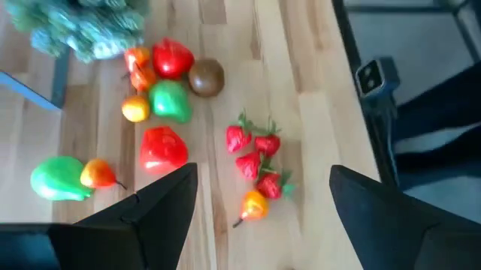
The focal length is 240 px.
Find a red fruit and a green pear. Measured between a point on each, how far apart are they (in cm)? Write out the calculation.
Red fruit: pixel (248, 162), depth ≈ 28.5 cm
Green pear: pixel (167, 94), depth ≈ 29.7 cm
Gap in the image plane ≈ 12.8 cm
Depth gap = 29.7 - 28.5 = 1.2 cm
Straight-line distance = sqrt(gap in the image plane^2 + depth gap^2) = sqrt(12.8^2 + 1.2^2) = 12.9 cm
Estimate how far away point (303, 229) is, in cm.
29.5
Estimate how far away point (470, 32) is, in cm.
163.6
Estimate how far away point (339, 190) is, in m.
0.098
